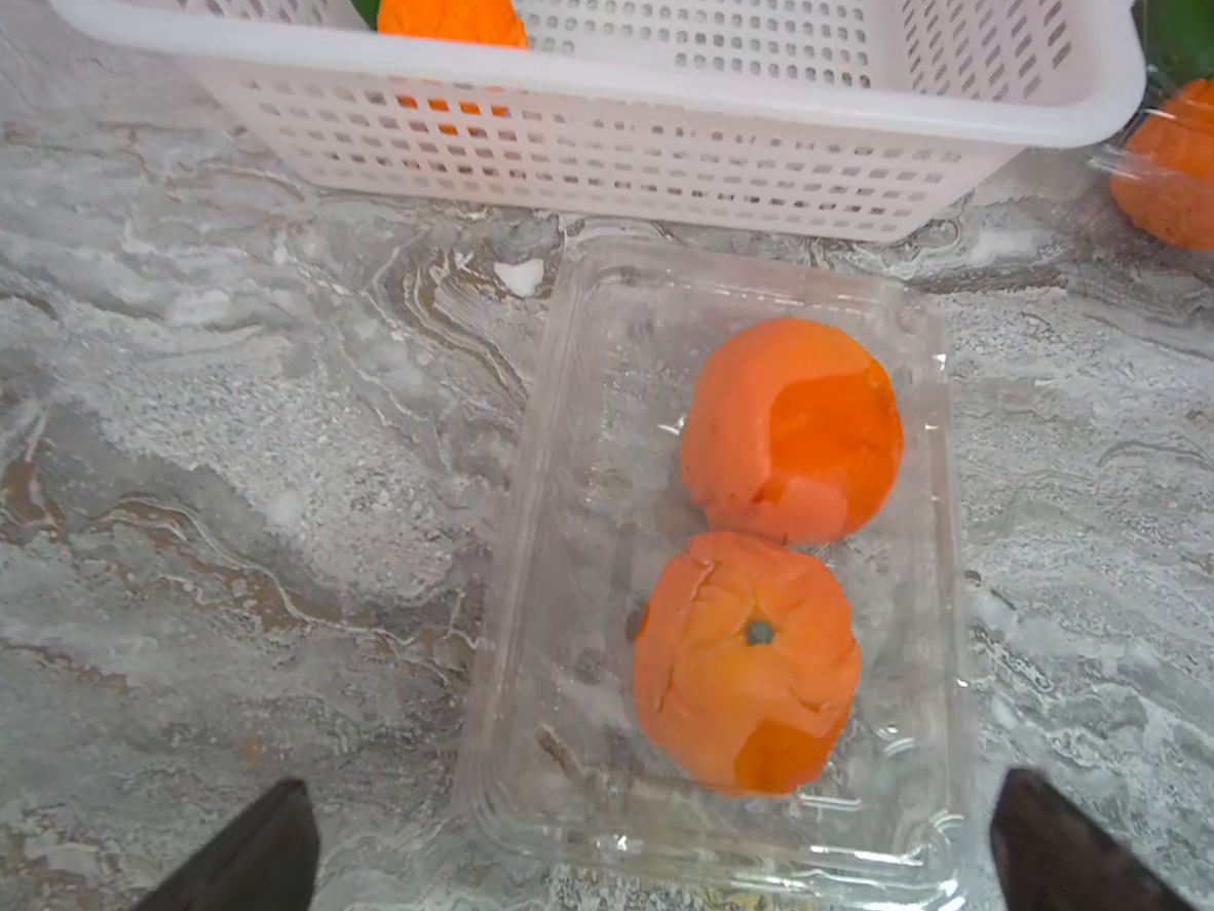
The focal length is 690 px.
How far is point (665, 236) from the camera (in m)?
0.317
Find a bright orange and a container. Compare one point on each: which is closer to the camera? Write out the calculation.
Bright orange: pixel (744, 649), depth ≈ 18.3 cm
Container: pixel (566, 787), depth ≈ 22.6 cm
Depths: 18.3 < 22.6
Closer: bright orange
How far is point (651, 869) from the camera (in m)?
0.219
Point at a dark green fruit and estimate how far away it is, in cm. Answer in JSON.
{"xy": [1210, 16], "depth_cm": 31.8}
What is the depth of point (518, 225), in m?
0.313
